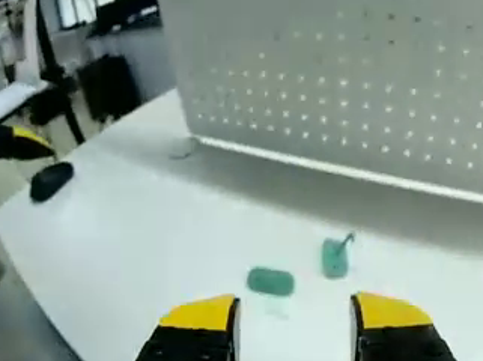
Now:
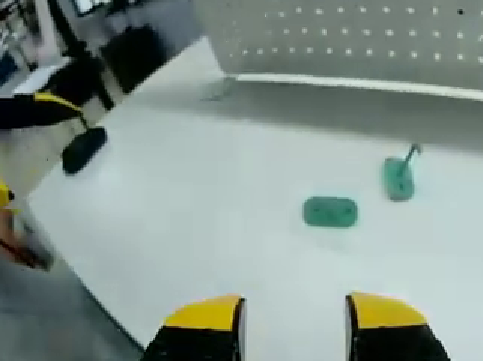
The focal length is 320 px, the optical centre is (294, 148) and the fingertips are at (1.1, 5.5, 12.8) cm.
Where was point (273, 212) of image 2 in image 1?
[219, 275]
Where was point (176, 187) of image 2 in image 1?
[135, 238]
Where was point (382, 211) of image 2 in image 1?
[318, 286]
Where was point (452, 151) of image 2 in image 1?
[386, 236]
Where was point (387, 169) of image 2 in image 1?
[325, 249]
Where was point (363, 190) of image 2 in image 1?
[300, 266]
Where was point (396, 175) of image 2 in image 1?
[332, 255]
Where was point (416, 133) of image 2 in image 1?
[353, 216]
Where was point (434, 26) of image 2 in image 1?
[385, 122]
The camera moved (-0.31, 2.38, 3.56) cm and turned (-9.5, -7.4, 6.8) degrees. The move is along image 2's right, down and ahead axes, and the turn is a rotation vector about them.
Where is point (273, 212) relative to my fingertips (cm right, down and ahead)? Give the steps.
Match in image 1: (219, 275)
Lens distortion: too large to triangulate
Depth by eye ~ 27.4 cm
Right of the camera ~ -1.9 cm
Down from the camera ~ 5.6 cm
From the fingertips = (right, down, depth) - fingertips = (-1.9, 5.6, 27.4) - (1.1, 5.5, 12.8) = (-3.0, 0.1, 14.6) cm
Is that point where the fingertips would close? no
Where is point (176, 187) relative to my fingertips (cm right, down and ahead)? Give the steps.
Match in image 1: (135, 238)
Lens distortion: too large to triangulate
Depth by eye ~ 33.2 cm
Right of the camera ~ -12.9 cm
Down from the camera ~ 4.3 cm
From the fingertips = (right, down, depth) - fingertips = (-12.9, 4.3, 33.2) - (1.1, 5.5, 12.8) = (-14.0, -1.2, 20.4) cm
Is that point where the fingertips would close? no
